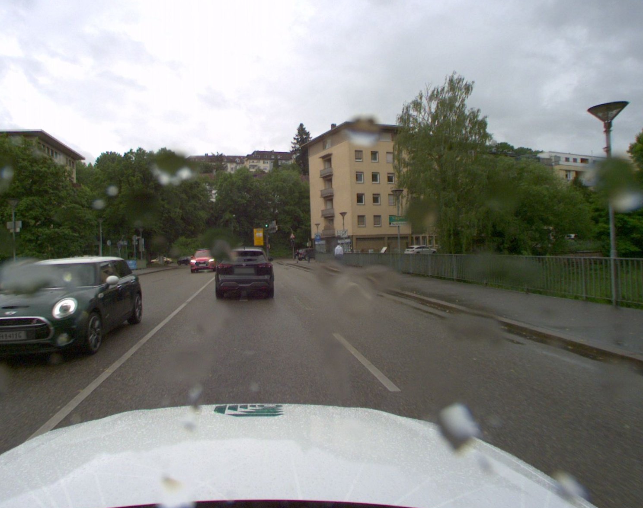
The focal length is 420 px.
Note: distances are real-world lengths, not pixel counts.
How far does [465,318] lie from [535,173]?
150 ft

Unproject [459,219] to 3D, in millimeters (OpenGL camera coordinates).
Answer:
(12624, 3304, -43414)

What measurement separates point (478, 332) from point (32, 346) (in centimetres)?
713

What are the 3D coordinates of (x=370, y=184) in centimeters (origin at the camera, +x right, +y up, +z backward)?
(592, 910, -5785)

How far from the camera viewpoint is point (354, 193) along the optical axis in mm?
56526

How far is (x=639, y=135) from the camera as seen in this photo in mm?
71413

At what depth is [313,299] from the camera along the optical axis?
12.4 metres

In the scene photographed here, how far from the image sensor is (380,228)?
192 ft

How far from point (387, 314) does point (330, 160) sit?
180ft

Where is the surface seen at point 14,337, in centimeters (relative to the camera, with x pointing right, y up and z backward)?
(-439, -119, -531)

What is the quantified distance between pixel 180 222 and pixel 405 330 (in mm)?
49225

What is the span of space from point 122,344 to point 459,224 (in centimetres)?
4017

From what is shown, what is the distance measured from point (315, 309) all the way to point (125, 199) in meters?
46.1

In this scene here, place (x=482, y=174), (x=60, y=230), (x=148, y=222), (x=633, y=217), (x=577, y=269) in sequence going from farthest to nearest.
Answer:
(x=633, y=217) > (x=148, y=222) > (x=482, y=174) > (x=60, y=230) > (x=577, y=269)

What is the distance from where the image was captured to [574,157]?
83.8 metres

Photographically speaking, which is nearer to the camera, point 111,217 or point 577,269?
point 577,269

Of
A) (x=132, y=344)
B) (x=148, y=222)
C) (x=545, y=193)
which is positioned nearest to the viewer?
(x=132, y=344)

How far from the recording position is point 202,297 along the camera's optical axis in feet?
41.7

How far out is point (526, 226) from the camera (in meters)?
48.0

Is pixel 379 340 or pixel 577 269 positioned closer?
pixel 379 340

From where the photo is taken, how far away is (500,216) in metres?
43.9

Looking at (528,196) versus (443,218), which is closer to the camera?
(443,218)

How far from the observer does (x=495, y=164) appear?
45546 mm
